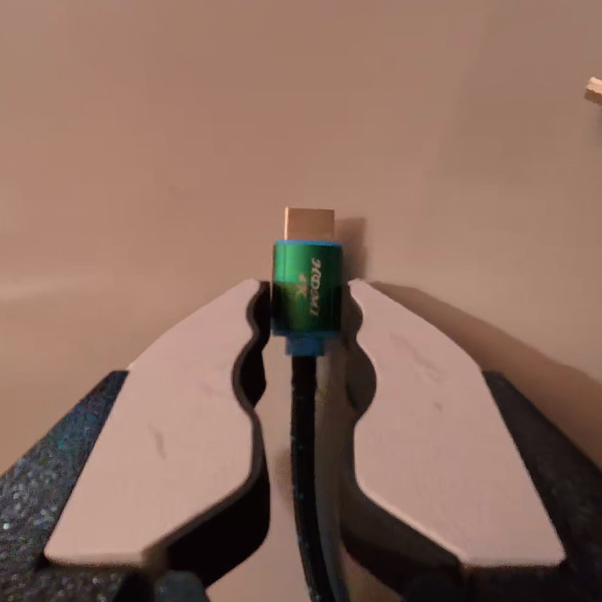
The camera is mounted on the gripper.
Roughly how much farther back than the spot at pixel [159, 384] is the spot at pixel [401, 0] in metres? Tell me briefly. The spot at pixel [401, 0] is farther by 0.062 m.
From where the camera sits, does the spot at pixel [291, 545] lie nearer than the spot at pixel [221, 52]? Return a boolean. True
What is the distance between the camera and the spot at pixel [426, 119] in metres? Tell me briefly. I'd estimate 0.142 m.
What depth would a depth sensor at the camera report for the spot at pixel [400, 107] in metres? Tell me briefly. Roughly 0.147 m from the viewpoint.
